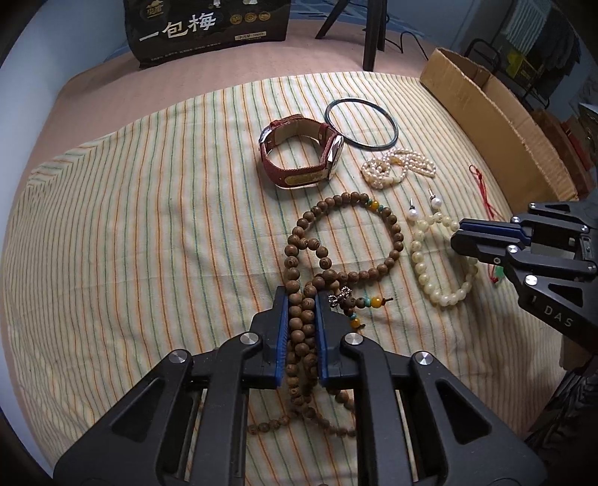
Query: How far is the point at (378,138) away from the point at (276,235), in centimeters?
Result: Approximately 12.4 cm
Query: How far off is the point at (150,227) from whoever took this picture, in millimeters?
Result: Approximately 129 mm
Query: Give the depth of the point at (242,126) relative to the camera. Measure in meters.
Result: Approximately 0.167 m
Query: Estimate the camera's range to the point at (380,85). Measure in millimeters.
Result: Approximately 215 mm
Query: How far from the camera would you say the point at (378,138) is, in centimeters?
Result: Approximately 17.8 cm
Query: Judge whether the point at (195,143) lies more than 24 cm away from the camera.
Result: No
